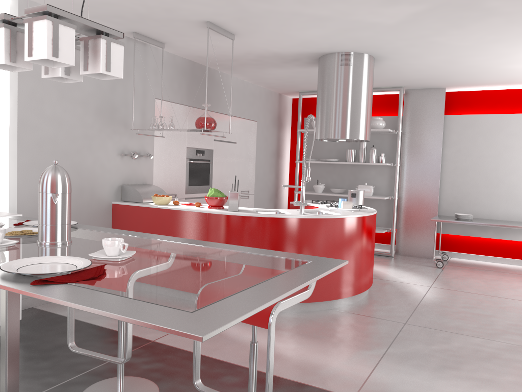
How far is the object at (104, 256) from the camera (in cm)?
136.1
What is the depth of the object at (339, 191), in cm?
745.8
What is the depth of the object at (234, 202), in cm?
421.4
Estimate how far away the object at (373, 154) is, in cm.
693.0
